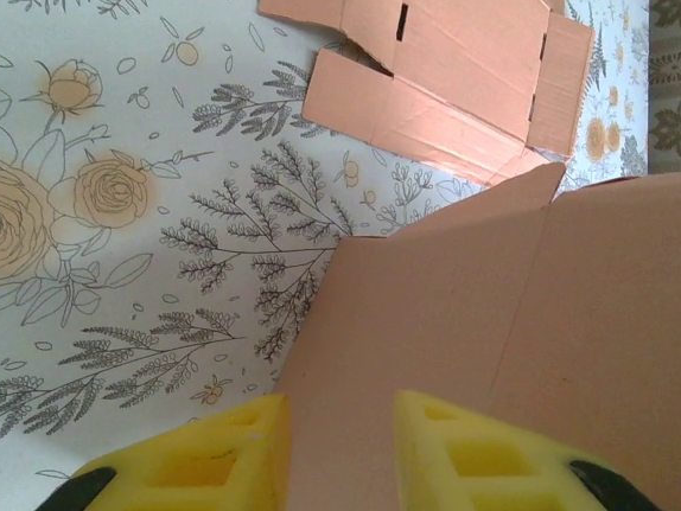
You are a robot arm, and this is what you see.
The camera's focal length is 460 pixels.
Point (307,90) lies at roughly 22 cm from the camera.
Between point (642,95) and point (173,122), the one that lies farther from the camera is point (642,95).
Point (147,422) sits 19 cm from the camera.
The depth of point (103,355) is 18 cm.
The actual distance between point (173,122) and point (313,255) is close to 9 cm.
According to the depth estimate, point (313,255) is 24 cm from the camera.
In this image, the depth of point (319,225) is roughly 24 cm.
